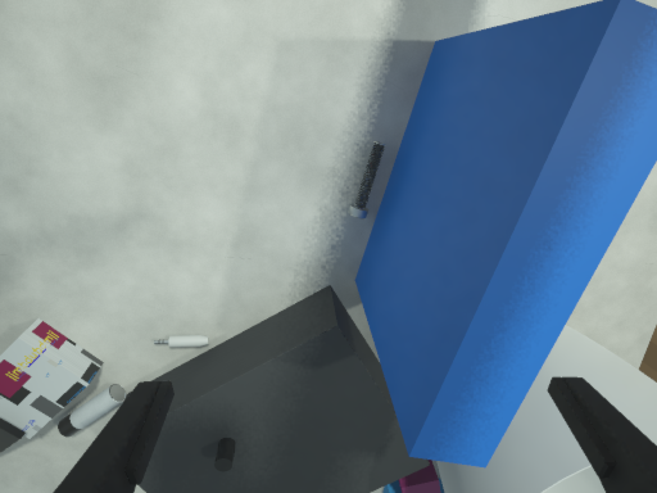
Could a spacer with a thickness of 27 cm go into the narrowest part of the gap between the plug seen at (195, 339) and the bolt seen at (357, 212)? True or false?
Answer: False.
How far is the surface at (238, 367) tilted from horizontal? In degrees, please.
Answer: Around 90°.
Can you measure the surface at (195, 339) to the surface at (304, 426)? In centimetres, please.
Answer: Around 12 cm.
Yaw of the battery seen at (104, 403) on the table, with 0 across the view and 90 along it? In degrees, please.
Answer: Around 35°.
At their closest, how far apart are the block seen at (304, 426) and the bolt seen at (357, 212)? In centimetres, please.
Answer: Around 7 cm.
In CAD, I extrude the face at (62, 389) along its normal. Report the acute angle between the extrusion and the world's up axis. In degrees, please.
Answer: Around 0°.
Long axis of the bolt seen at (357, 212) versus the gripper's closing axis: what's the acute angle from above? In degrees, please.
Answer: Around 74°.
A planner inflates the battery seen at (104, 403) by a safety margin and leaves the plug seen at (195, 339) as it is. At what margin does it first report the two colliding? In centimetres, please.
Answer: Around 6 cm.
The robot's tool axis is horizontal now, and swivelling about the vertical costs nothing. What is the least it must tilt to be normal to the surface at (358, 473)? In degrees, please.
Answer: Around 90°.
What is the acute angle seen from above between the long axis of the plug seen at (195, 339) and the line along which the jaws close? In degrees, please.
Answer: Around 1°.
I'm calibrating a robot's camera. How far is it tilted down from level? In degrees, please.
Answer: Around 67°.
